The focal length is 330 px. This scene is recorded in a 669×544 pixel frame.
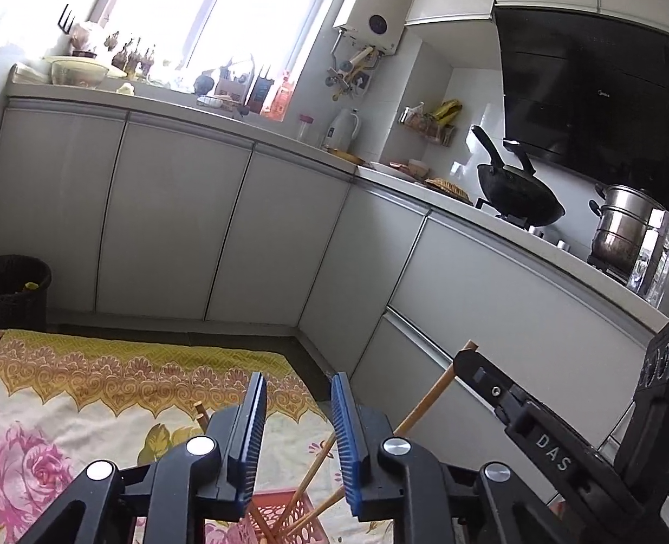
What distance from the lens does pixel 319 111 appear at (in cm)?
156.9

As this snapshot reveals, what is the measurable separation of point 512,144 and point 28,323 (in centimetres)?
144.1

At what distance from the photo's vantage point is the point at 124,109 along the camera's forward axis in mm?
705

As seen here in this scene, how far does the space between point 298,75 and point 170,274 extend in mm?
1139

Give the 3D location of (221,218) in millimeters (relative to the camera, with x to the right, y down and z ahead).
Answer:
(-354, -175, 1015)

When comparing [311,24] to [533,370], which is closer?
[533,370]

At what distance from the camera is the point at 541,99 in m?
0.97

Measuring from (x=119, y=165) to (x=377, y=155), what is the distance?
3.718 ft

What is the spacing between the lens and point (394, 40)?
1.43 meters

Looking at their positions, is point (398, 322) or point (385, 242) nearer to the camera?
point (398, 322)

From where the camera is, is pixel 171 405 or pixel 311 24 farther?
pixel 311 24

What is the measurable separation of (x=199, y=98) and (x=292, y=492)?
4.609ft

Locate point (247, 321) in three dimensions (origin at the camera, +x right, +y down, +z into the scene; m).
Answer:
(-0.332, 0.189, 1.248)

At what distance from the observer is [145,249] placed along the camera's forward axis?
90.9 centimetres

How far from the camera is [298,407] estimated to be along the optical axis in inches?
22.55

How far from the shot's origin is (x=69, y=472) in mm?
251

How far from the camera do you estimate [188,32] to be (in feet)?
3.83
